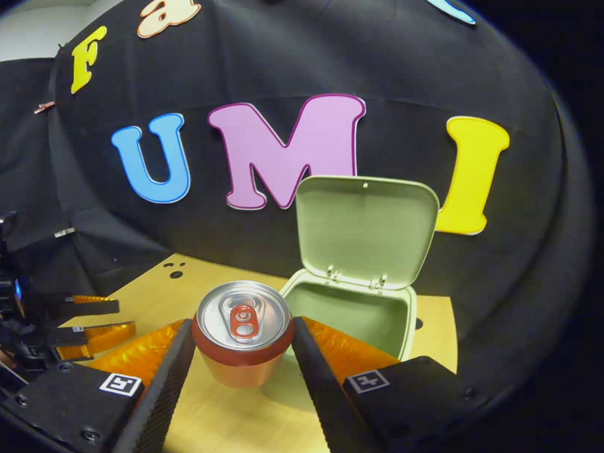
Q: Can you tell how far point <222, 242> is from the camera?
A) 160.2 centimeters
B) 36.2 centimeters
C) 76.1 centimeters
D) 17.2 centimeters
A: C)
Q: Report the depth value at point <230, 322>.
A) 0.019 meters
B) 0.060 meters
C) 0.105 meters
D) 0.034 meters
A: C)
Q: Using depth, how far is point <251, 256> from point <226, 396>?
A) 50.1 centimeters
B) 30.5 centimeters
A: A)
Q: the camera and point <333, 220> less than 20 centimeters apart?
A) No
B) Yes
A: A)
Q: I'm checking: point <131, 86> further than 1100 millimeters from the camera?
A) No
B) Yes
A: A)
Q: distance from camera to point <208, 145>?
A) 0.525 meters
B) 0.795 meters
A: A)
